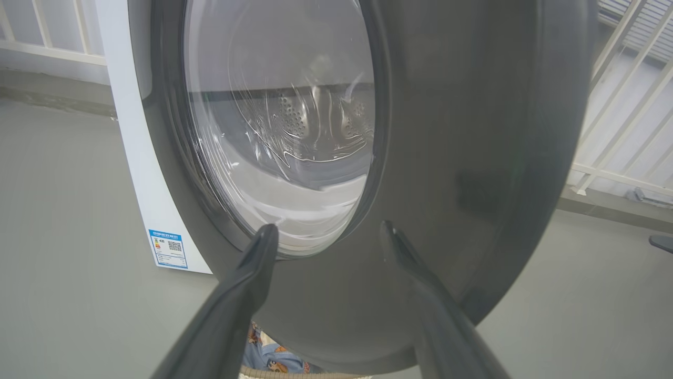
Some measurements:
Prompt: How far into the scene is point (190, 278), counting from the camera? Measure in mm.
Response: 587 mm

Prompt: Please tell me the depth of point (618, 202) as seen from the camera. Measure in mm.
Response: 1305 mm

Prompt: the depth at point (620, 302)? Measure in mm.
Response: 814 mm

